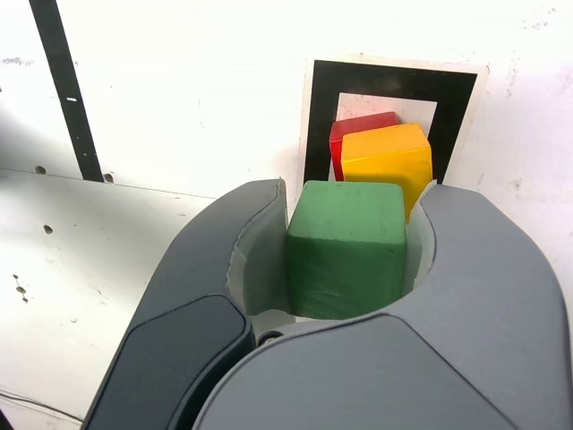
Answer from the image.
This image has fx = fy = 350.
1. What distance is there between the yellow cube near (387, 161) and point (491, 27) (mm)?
109 mm.
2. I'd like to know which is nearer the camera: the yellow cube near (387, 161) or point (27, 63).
The yellow cube near (387, 161).
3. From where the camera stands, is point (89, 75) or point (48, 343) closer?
Point (89, 75).
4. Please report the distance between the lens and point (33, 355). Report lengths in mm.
471 mm.
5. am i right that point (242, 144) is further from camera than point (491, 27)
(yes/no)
Yes.
